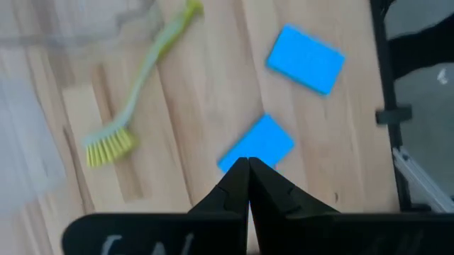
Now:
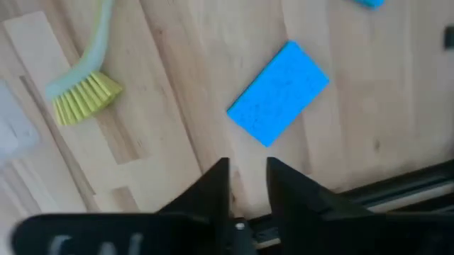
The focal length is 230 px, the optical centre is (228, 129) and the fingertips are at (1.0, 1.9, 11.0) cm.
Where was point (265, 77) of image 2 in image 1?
[247, 139]
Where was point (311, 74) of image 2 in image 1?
[280, 138]
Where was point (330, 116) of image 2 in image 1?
[297, 171]
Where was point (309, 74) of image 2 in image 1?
[279, 138]
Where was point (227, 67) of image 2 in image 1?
[219, 131]
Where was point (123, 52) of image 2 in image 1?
[143, 116]
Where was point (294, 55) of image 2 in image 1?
[268, 124]
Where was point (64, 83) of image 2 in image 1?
[97, 134]
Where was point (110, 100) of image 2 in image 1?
[129, 148]
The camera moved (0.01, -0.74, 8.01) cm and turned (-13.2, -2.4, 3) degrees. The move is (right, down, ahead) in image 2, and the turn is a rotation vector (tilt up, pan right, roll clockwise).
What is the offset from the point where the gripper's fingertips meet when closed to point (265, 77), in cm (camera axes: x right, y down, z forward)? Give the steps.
Match in image 1: (247, 139)
Lens distortion: small
Without the rotation = (247, 139) rotated by (13.2, 2.4, -3) degrees = (256, 84)
Parallax in x = 256 - 265 = -9 px, too small to triangulate
Estimated depth: about 24.7 cm
Right of the camera = (x - centre x) * depth / focal length = (265 - 228) * 24.7 / 230 = 4.0 cm
Down from the camera = (y - centre y) * depth / focal length = (77 - 129) * 24.7 / 230 = -5.6 cm
From the fingertips = (right, down, depth) - fingertips = (4.0, -5.6, 24.7) - (1.0, 1.9, 11.0) = (3.0, -7.5, 13.7) cm
Would closing now pinch that exact spot? no
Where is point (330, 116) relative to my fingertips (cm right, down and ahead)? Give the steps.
Match in image 1: (297, 171)
Lens distortion: small
Without the rotation = (297, 171) rotated by (13.2, 2.4, -3) degrees = (307, 114)
Parallax in x = 307 - 330 = -23 px
Pixels from centre = 307 - 228 = 79 px
Depth = (focal length * move right - pixels from centre * move ahead) / parallax = (230 * 0.01 - 79 * 8.01) / (-23) = (2.3 - 632.79) / (-23) = -630.49 / (-23) = 27.4 cm
Right of the camera = (x - centre x) * depth / focal length = (330 - 228) * 27.4 / 230 = 12.2 cm
Down from the camera = (y - centre y) * depth / focal length = (116 - 129) * 27.4 / 230 = -1.5 cm
From the fingertips = (right, down, depth) - fingertips = (12.2, -1.5, 27.4) - (1.0, 1.9, 11.0) = (11.2, -3.4, 16.4) cm
Would closing now pinch that exact spot? no
